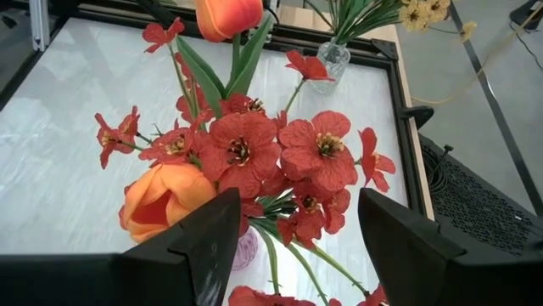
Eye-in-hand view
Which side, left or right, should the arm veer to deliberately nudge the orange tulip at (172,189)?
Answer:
Left.
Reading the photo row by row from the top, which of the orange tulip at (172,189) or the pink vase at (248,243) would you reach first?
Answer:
The orange tulip.
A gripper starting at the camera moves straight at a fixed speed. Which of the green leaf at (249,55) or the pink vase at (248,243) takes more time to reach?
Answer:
The pink vase.
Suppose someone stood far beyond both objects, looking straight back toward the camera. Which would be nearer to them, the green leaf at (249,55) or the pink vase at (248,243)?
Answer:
The pink vase.
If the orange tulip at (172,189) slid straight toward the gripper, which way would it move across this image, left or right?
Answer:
Right.
